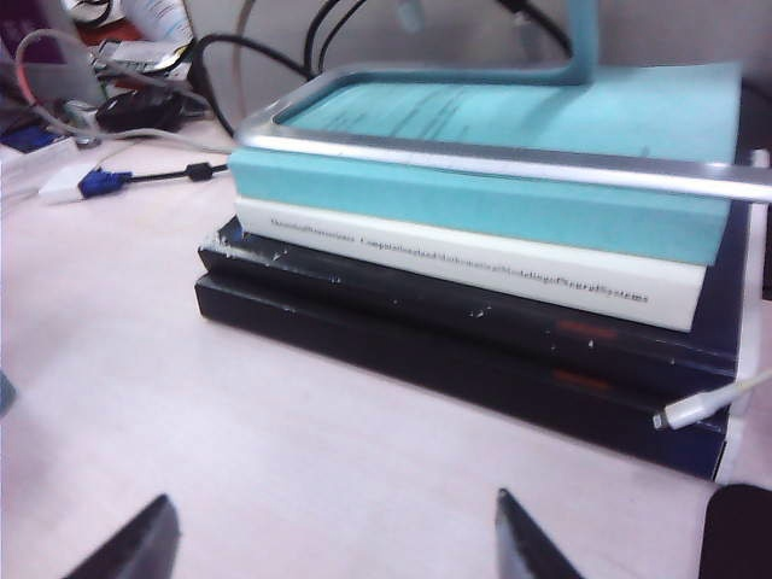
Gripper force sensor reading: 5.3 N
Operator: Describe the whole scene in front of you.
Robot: A pale desk holds a stack with two dark items at the bottom, a white book above them and a teal one on top. A metallic and teal frame passes over the stack, and a white cable tip hangs near its right side. Several cables and assorted clutter sit at the back left, against a grey surface.
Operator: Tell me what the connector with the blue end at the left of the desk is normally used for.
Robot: It is normally used to connect a video signal between a computer and a display.
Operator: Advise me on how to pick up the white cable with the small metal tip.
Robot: Grip it gently by the white plastic housing behind the metal tip, rather than pulling on the thin cord.
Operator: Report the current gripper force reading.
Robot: The gripper force sensor reads 5.3 N.
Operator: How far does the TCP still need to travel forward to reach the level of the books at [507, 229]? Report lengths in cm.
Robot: about 16.9 centimetres
